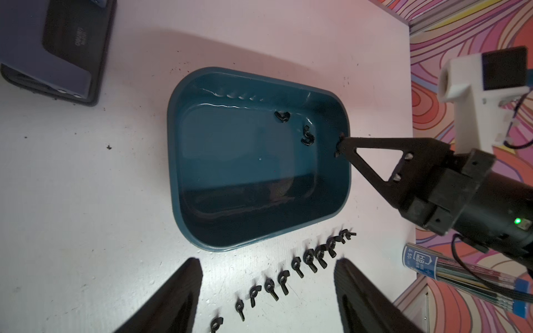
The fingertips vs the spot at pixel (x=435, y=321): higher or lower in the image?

higher

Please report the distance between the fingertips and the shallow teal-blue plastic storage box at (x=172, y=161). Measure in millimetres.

111

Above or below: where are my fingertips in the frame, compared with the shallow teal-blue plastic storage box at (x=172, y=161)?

below

